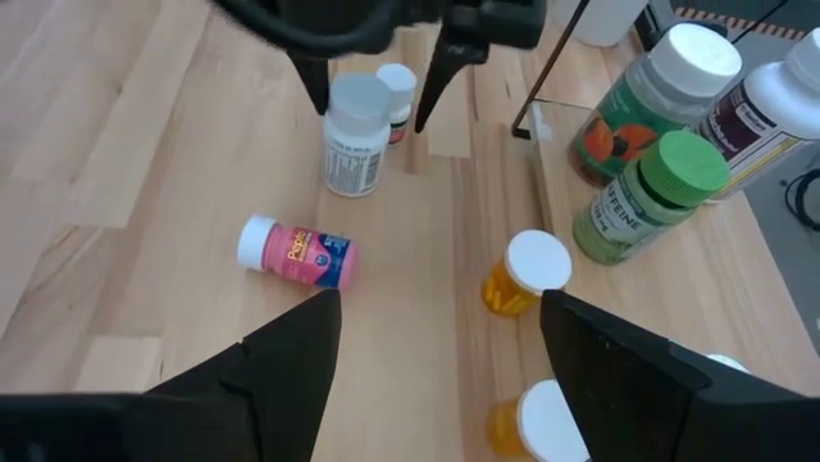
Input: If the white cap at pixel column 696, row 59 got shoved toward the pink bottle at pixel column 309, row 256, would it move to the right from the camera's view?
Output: no
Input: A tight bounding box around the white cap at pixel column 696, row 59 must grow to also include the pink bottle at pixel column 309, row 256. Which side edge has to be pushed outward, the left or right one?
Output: left
